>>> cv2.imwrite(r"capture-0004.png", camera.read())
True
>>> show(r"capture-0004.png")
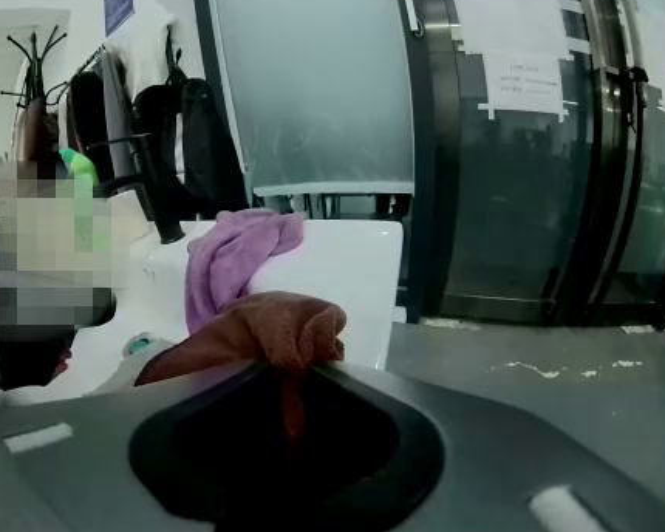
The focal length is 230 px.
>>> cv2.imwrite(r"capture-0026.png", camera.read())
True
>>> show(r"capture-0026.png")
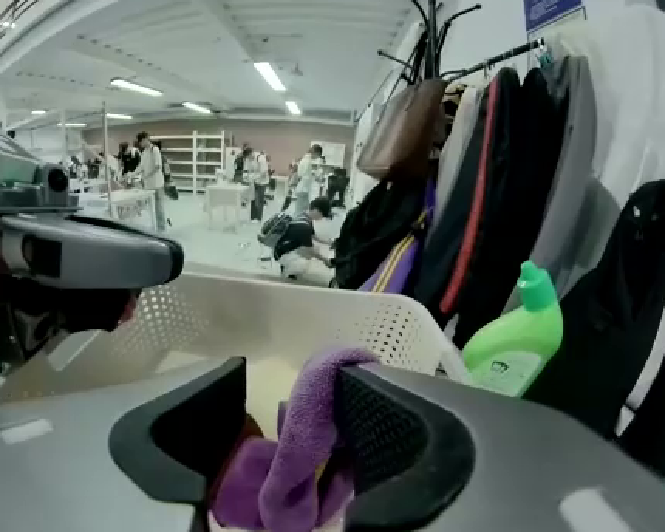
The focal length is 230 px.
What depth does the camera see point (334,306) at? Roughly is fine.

Approx. 11 inches.

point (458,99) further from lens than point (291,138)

No.

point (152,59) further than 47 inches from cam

Yes.

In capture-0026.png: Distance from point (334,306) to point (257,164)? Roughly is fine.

Approx. 168 inches.

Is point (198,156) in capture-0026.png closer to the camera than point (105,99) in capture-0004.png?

No.

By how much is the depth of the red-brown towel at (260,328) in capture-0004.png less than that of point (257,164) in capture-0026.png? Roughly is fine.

148 inches.

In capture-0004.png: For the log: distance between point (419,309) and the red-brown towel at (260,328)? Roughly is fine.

Approx. 46 inches.

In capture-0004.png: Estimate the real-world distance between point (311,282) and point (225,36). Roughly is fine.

Approx. 55 inches.

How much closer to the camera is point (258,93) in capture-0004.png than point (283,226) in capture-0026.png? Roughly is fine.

69 inches.

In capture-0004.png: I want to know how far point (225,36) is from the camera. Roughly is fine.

Approx. 31 inches.

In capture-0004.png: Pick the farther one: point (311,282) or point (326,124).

Point (326,124).

